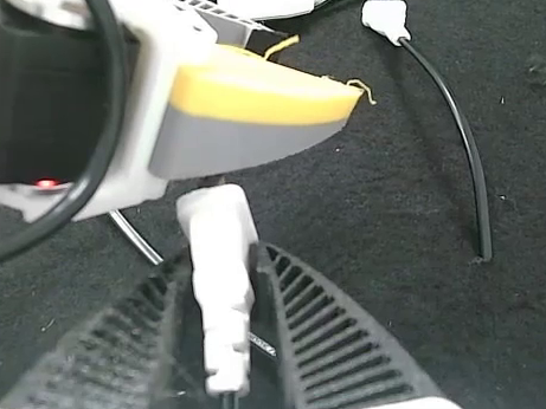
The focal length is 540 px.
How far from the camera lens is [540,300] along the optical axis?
0.716 feet

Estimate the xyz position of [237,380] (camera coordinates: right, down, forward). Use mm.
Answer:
(-7, 35, 108)

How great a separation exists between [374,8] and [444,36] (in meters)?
0.045

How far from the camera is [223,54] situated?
115mm

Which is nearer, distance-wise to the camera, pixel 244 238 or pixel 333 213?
pixel 244 238

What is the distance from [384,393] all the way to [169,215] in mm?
161

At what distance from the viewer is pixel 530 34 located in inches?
12.41

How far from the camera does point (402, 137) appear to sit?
0.264 m

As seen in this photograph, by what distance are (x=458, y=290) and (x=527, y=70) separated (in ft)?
0.491

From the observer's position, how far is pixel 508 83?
11.42 inches

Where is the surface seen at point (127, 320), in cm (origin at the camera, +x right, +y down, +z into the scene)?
(-2.6, 2.1, 9.8)

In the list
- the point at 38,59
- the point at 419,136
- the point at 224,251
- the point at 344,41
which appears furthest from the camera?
the point at 344,41

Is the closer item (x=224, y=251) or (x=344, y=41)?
(x=224, y=251)

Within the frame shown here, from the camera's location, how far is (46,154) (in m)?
0.104

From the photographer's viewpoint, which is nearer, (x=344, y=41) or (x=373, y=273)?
(x=373, y=273)

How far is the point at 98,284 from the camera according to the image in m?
0.213

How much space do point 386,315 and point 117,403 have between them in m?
0.147

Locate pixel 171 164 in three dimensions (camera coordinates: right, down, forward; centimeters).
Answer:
(-2.2, -0.9, 11.5)

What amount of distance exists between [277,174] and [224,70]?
0.138m

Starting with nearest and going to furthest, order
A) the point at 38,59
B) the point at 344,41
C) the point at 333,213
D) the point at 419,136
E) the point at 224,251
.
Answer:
the point at 38,59
the point at 224,251
the point at 333,213
the point at 419,136
the point at 344,41

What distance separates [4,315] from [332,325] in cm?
15.5

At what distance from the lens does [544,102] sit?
0.283 metres

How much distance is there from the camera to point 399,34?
29.2 cm
